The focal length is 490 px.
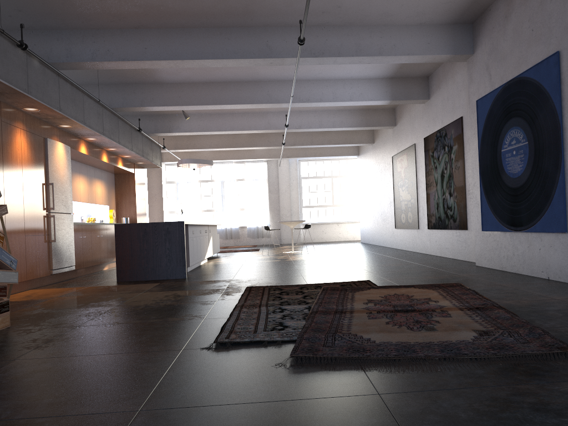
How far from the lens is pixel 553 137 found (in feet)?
19.2

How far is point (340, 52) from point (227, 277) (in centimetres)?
406

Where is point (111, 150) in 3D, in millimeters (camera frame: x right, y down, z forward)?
(-4421, -1686, 11240)

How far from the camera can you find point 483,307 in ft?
13.8

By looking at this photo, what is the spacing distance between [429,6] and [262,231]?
15.5m

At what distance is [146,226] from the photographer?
8.18 meters

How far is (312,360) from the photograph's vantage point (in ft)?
9.40

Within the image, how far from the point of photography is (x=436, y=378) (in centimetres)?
249

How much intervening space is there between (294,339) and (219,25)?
19.3 ft

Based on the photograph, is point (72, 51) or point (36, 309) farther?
point (72, 51)

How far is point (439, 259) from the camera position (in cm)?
973

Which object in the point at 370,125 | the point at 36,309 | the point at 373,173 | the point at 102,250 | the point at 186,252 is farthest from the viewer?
the point at 373,173

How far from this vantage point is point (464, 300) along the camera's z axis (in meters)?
4.66

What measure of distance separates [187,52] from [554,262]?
6.05 metres

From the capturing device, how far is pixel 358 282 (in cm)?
652

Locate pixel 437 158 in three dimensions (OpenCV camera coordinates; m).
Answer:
(2.85, -1.41, 10.56)

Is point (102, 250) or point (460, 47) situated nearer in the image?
point (460, 47)

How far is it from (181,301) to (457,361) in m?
3.61

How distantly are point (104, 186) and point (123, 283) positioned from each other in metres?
5.68

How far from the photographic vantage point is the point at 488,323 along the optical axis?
3.62 meters

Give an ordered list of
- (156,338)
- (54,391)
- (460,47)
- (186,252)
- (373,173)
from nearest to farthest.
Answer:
(54,391), (156,338), (460,47), (186,252), (373,173)

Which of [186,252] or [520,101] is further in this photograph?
[186,252]

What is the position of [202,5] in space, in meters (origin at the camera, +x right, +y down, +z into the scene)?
(-1.45, -3.08, 6.95)
